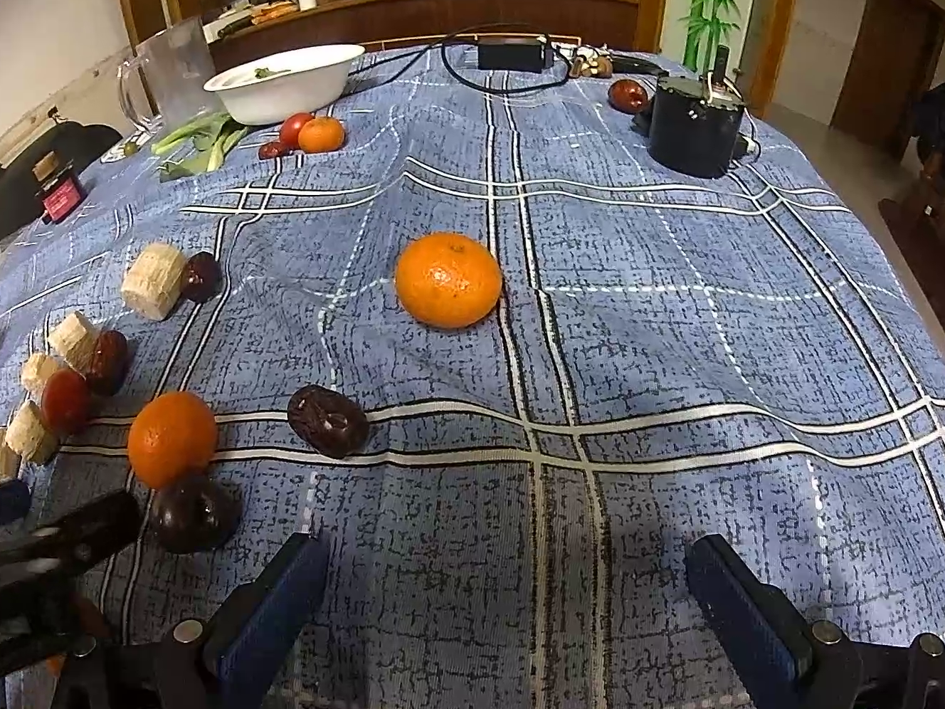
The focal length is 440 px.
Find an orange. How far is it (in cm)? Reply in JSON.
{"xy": [447, 280], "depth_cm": 13.4}
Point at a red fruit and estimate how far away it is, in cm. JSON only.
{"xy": [289, 133], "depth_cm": 23.9}
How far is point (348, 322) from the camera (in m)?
0.140
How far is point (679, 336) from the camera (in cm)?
15.4
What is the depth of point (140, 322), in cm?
16.6
